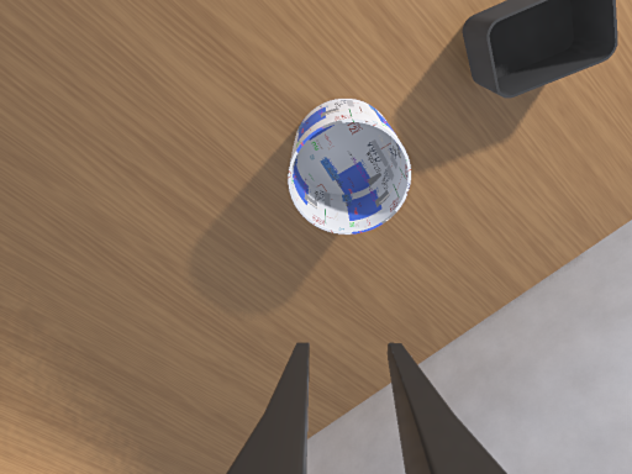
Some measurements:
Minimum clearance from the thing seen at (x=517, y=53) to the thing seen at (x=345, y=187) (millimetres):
78 mm
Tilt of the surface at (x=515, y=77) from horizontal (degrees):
88 deg
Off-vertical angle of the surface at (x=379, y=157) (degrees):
90 deg
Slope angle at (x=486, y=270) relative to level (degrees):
0 deg
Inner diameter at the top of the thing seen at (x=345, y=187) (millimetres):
90 mm
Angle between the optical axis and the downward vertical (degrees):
30 deg
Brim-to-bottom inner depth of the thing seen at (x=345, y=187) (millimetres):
73 mm
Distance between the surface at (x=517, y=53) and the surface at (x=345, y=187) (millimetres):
183 mm
